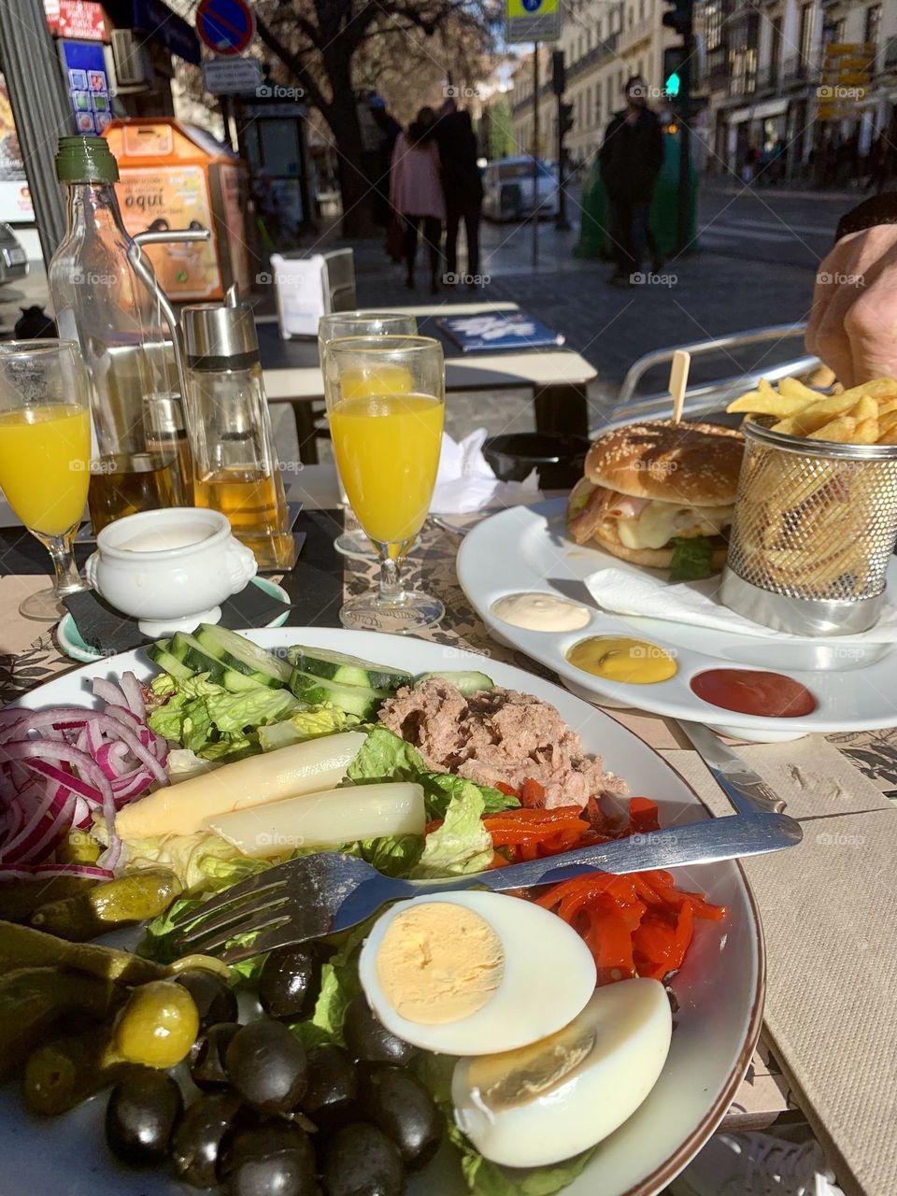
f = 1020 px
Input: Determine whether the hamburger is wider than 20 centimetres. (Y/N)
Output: N.
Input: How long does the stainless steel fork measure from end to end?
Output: About 19.4 centimetres.
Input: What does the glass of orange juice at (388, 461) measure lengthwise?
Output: About 15.0 centimetres.
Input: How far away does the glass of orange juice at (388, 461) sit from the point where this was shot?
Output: About 51.4 centimetres.
